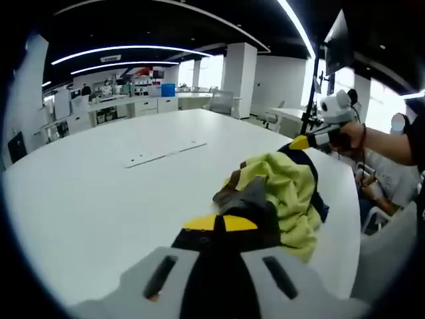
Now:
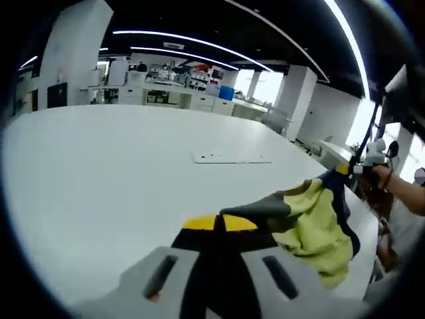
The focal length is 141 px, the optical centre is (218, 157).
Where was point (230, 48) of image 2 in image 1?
[165, 45]
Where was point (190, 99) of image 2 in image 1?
[134, 107]
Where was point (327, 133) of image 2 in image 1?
[278, 100]
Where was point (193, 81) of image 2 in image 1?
[137, 88]
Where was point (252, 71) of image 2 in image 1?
[192, 61]
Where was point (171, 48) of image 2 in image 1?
[109, 61]
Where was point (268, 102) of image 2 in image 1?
[214, 87]
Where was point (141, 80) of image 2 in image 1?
[84, 104]
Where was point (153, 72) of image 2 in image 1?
[96, 91]
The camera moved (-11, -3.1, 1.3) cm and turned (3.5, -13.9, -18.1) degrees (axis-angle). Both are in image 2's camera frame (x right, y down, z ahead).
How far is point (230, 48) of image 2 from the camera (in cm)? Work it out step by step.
Match in image 1: (165, 45)
Lens distortion: too large to triangulate
Estimated depth ~ 384.2 cm
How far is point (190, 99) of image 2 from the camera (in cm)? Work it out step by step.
Match in image 1: (134, 107)
Lens distortion: too large to triangulate
Estimated depth ~ 209.2 cm
